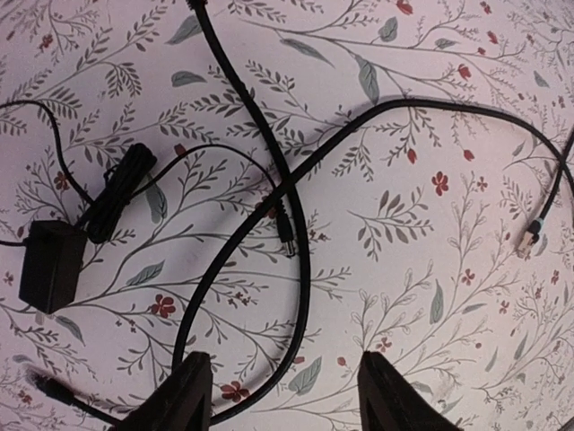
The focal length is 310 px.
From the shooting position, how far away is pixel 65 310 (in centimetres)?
16.4

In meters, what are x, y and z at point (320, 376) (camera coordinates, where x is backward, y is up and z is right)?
(-0.191, -0.115, 0.025)

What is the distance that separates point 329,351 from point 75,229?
0.584 ft

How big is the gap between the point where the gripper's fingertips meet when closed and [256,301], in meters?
0.092

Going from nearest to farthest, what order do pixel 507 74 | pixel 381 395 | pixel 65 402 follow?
1. pixel 381 395
2. pixel 65 402
3. pixel 507 74

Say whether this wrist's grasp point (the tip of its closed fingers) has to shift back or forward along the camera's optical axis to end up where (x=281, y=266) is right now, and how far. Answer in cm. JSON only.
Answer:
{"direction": "forward", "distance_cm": 9.3}

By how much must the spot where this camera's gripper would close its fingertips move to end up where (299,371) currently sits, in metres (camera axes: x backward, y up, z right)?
(-0.095, -0.057, 0.010)

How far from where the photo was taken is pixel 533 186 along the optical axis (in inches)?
8.82

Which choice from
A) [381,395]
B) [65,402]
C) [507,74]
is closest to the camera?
[381,395]

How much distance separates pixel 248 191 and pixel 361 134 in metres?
0.084

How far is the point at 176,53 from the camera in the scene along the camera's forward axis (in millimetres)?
176

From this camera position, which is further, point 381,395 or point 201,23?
point 201,23

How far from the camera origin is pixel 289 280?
18.7 centimetres

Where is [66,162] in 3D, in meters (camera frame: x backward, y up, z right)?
(-0.165, 0.032, -0.143)

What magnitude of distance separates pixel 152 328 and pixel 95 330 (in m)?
0.043

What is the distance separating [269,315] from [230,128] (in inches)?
4.68

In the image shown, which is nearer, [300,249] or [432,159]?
[300,249]

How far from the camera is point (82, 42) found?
164 mm

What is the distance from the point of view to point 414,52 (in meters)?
0.203

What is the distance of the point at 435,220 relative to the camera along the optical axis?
0.669 feet

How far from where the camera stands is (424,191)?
0.203 m

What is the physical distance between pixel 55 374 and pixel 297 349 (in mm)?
183

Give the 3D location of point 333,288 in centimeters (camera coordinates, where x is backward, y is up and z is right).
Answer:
(-19.2, -5.0, 3.2)

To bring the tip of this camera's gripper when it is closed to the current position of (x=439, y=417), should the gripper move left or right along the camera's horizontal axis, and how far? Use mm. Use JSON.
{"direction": "right", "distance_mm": 36}

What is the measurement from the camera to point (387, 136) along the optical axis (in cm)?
19.8

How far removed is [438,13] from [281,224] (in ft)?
0.760

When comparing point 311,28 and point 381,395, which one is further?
point 311,28
